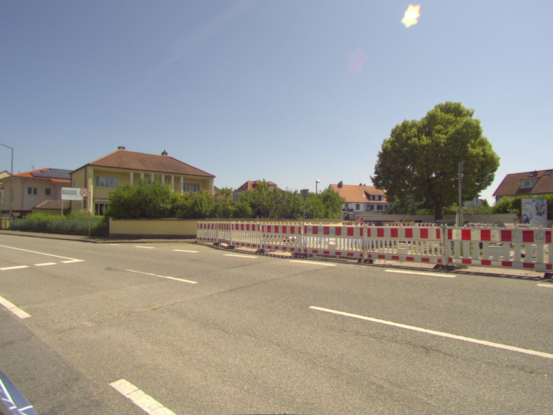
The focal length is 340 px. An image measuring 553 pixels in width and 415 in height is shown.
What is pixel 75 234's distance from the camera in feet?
83.3

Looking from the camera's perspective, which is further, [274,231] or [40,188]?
[40,188]

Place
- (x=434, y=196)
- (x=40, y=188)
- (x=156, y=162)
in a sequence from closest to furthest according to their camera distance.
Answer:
(x=434, y=196)
(x=156, y=162)
(x=40, y=188)

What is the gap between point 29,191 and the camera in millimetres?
54176

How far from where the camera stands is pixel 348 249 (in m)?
10.8

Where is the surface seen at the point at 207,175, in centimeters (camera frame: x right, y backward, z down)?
(-916, -4532, -404)

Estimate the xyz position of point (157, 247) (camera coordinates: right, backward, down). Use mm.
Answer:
(-5344, -15372, 1744)

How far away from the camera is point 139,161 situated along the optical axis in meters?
41.6

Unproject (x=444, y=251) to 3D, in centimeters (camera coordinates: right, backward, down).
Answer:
(534, -1104, 135)

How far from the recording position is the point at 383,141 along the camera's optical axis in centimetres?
3950

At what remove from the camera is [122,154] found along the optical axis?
42.0 meters

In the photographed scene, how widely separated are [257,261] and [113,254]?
6036 millimetres

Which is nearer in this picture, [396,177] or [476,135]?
[476,135]

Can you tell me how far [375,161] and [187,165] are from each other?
24494 mm

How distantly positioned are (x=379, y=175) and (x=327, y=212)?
1603 cm

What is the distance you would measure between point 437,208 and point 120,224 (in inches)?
1152

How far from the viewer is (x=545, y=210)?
106ft

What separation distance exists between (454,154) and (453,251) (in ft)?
77.6

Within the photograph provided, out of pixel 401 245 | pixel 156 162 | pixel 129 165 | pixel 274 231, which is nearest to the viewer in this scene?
pixel 274 231

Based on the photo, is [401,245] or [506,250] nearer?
[506,250]

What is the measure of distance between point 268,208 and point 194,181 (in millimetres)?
26803

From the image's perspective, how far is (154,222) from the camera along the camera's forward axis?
66.8 ft

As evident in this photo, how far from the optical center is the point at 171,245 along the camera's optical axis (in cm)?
1632
